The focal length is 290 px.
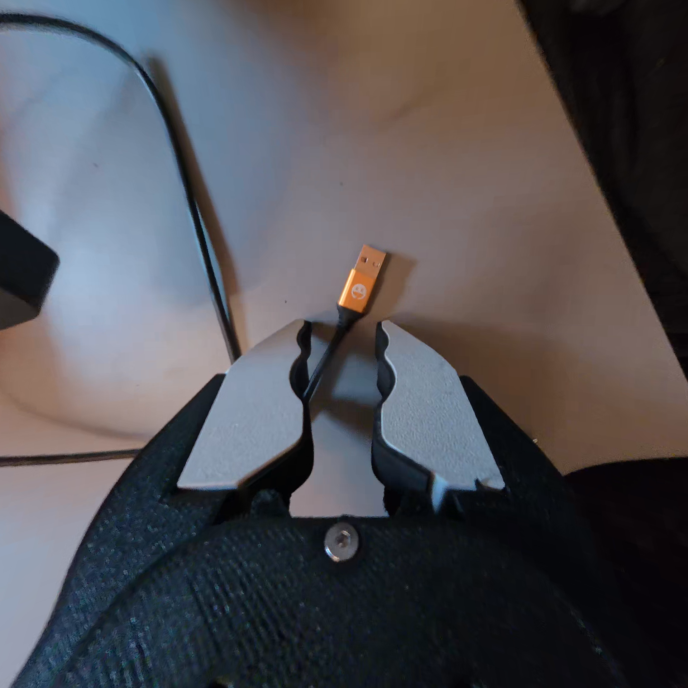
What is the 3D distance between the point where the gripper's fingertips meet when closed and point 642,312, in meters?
0.156

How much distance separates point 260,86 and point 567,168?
151mm

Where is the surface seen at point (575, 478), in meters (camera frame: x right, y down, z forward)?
(0.124, 0.072, 0.155)

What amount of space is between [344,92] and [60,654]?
0.623 ft

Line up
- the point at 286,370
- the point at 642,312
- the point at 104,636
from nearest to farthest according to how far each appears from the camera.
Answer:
1. the point at 104,636
2. the point at 286,370
3. the point at 642,312

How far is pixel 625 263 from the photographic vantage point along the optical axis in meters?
0.147

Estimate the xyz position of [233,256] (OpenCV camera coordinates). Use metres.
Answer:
(-0.054, -0.043, 0.142)

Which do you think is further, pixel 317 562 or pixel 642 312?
pixel 642 312

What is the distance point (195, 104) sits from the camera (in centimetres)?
13.3

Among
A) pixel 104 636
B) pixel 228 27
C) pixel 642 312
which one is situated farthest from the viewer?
pixel 642 312

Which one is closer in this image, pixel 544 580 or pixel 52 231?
pixel 544 580

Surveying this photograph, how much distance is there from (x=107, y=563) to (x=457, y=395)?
8.6cm

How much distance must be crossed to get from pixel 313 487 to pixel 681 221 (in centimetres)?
22.2

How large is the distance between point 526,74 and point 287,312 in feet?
0.519

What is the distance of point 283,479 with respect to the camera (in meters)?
0.070

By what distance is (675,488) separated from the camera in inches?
5.67

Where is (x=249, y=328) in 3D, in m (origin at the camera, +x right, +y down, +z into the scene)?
(-0.048, -0.008, 0.147)

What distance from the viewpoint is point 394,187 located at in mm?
140

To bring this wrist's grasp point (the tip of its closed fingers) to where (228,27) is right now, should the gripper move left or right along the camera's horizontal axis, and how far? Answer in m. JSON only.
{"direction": "left", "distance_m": 0.051}

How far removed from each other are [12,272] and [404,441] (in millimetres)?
102

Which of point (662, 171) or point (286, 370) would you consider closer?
point (286, 370)

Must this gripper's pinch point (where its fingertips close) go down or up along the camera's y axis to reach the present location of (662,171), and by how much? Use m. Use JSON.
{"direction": "up", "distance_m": 0.068}

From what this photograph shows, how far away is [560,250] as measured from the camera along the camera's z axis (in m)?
0.145

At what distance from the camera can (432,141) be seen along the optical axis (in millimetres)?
138

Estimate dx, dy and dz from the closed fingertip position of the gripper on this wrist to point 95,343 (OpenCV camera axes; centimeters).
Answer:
(-12.5, 0.9, 0.1)

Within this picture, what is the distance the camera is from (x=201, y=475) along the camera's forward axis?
0.064 meters

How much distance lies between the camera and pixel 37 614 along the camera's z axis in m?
0.161
